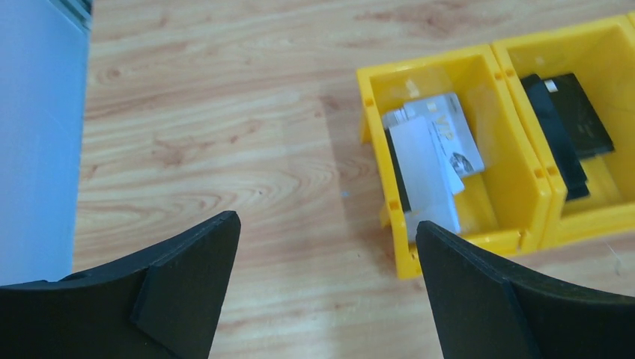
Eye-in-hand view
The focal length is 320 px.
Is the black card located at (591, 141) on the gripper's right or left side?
That's right.
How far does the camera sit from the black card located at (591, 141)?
Around 30.0 cm.
